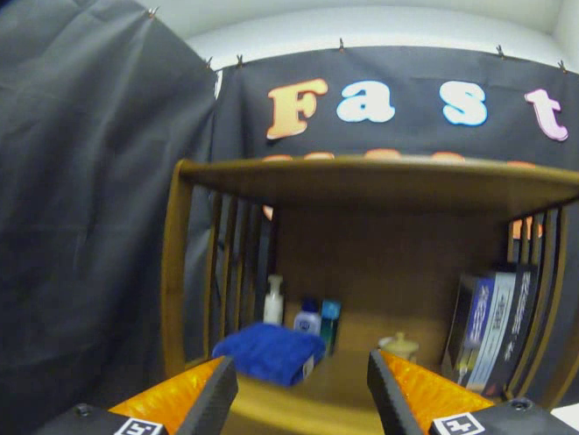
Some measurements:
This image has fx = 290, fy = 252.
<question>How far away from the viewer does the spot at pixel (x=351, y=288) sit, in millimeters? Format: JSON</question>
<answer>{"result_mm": 704}</answer>
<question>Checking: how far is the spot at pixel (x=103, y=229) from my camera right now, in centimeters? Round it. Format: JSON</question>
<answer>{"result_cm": 85}</answer>
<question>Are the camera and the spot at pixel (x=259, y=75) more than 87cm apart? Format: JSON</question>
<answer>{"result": true}</answer>
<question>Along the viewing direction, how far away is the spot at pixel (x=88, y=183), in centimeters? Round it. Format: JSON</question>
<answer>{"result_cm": 81}</answer>
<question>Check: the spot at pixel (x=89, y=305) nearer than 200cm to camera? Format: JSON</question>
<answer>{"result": true}</answer>
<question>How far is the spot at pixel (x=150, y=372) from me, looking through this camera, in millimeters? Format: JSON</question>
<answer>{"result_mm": 920}</answer>
